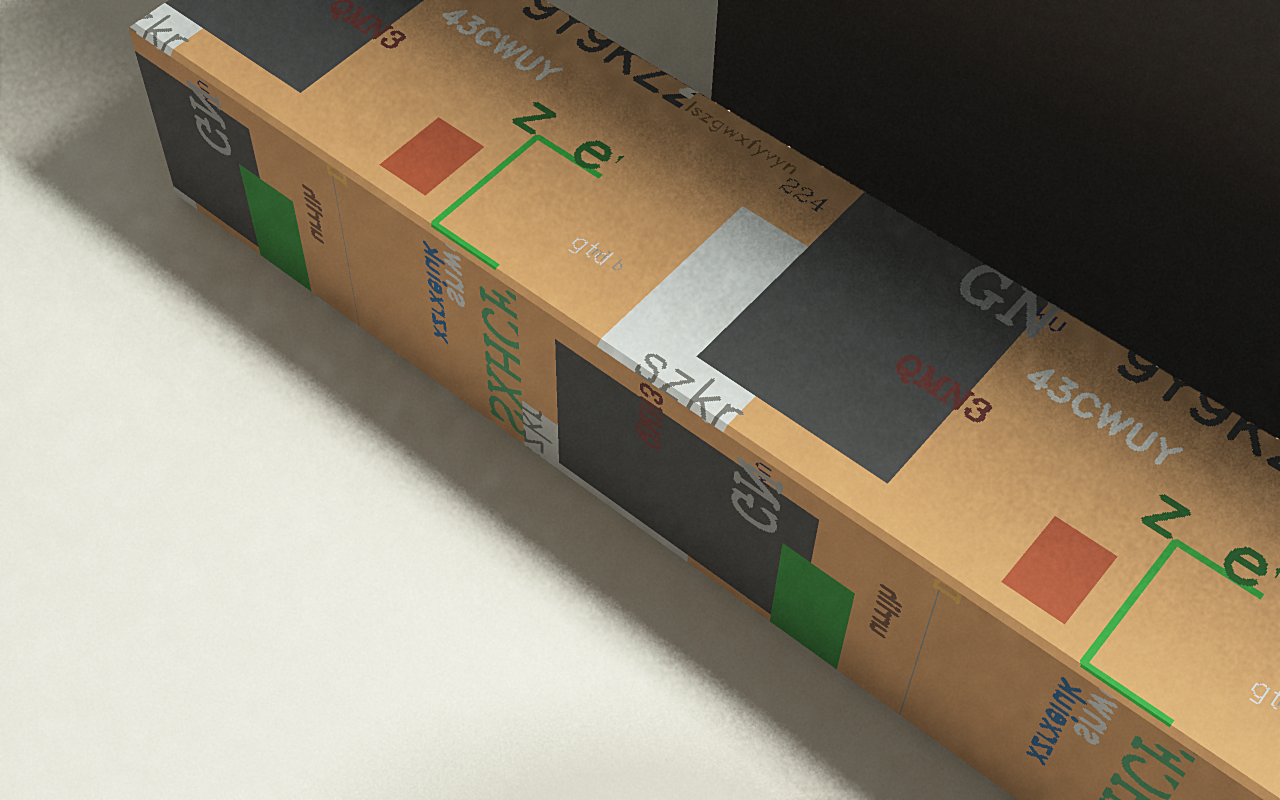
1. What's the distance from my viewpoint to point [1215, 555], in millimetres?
207
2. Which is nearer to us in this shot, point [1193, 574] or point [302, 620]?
point [1193, 574]
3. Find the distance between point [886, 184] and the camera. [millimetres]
266
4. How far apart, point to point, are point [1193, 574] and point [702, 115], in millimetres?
90
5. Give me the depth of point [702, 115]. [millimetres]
245
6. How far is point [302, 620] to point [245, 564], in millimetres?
12
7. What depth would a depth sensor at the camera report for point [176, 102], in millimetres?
260
